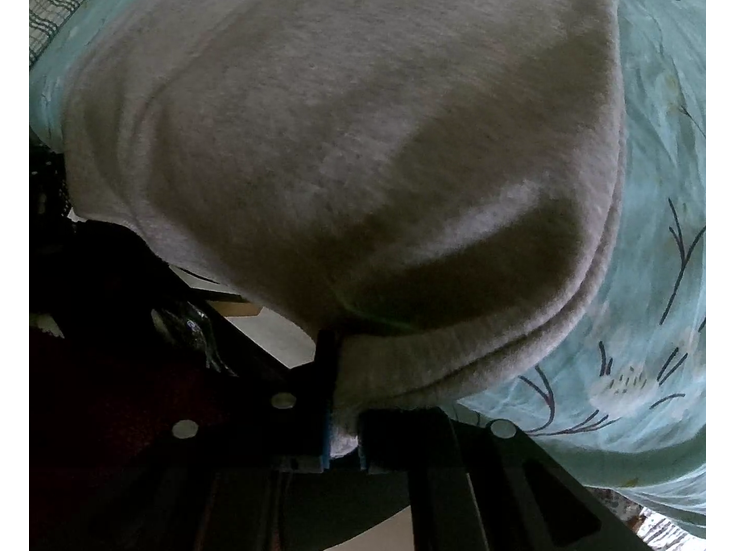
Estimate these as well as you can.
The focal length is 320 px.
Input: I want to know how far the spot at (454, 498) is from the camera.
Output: 2.1 inches
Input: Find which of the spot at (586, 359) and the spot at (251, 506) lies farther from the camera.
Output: The spot at (586, 359)
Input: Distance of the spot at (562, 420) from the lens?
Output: 6.0 inches
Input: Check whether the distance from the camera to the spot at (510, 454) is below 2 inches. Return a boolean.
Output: False
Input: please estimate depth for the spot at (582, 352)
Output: 5.2 inches
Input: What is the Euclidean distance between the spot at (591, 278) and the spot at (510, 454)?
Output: 3.2 inches
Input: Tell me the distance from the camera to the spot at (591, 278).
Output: 4.2 inches
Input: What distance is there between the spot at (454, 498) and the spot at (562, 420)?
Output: 5.7 inches
